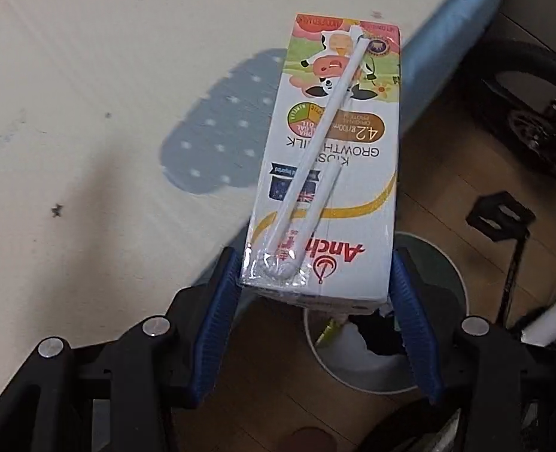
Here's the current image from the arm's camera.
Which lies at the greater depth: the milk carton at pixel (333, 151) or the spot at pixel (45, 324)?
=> spot at pixel (45, 324)
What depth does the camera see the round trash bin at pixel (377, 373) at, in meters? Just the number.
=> 0.655
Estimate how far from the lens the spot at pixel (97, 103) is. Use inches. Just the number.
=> 12.2
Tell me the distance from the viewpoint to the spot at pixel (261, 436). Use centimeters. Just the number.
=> 67.3
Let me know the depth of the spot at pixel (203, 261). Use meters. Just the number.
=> 0.263
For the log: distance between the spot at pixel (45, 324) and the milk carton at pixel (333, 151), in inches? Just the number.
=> 11.0
